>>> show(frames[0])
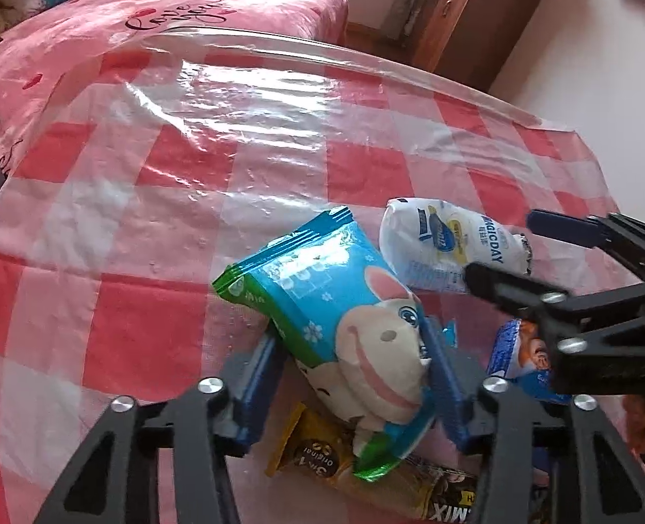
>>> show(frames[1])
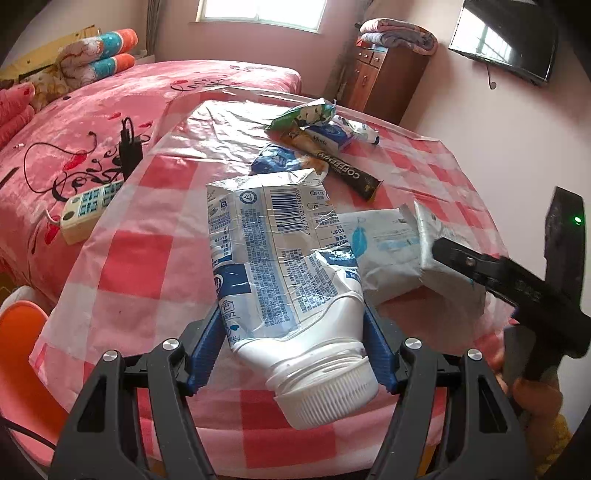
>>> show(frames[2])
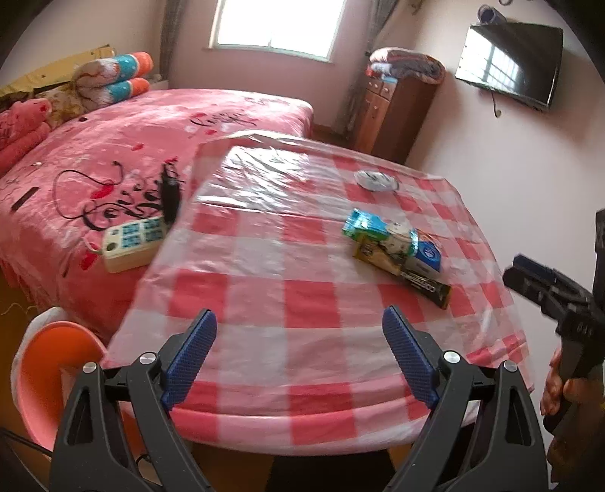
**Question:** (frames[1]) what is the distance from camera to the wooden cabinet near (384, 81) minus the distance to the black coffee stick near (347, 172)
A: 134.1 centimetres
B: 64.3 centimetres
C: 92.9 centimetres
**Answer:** C

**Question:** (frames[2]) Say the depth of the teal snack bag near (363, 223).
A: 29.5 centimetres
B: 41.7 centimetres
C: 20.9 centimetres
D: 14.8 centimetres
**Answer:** A

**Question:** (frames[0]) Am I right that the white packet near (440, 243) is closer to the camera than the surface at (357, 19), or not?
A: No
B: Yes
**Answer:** B

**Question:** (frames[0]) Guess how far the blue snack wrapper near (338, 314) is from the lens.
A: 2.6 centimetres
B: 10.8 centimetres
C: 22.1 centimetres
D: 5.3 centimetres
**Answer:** B

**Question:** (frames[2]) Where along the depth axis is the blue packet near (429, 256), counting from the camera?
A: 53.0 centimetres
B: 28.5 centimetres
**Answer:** B

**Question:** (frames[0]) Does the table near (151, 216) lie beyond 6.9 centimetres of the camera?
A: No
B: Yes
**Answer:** B

